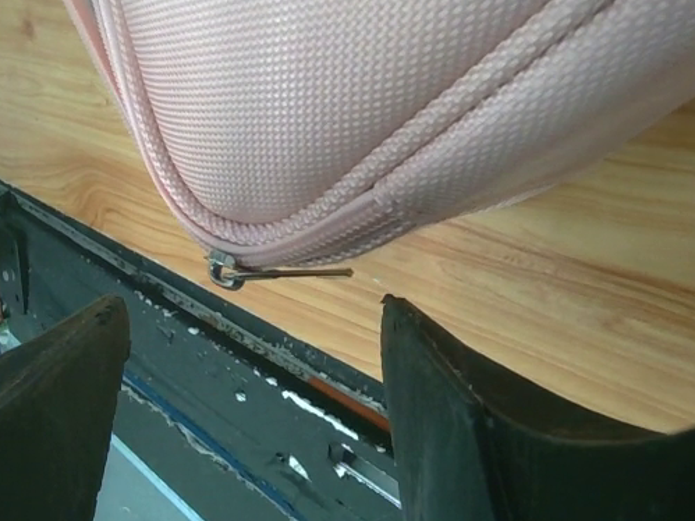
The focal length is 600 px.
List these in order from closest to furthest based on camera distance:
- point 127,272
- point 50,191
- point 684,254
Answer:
point 684,254, point 127,272, point 50,191

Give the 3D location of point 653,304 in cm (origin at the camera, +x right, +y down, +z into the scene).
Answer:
(7.7, 1.1, 16.3)

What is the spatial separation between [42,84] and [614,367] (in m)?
0.347

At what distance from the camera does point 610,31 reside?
0.229ft

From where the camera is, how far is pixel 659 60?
0.072 m

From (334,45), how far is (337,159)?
18 mm

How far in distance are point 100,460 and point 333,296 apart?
0.126 metres

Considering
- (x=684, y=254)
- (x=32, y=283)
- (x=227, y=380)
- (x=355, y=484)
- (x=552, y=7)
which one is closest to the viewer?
(x=552, y=7)

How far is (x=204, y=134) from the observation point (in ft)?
0.358

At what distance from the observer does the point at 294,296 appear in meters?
0.249

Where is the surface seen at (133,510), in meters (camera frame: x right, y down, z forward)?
(-0.150, 0.174, 0.406)

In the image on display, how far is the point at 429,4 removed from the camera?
0.074 meters

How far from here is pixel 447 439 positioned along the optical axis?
0.088m

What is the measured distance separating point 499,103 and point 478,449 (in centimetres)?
4.3

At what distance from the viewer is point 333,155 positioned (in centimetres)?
9.5

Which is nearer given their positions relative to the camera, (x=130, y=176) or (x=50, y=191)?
(x=130, y=176)

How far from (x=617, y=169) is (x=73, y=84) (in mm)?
293

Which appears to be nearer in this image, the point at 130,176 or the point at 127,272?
the point at 130,176

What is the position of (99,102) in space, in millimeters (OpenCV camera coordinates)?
(-137, -87, 313)

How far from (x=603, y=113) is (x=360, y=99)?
0.032m

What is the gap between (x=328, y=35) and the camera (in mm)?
83

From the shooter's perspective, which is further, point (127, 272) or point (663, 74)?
point (127, 272)

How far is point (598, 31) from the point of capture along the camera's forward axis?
70 mm
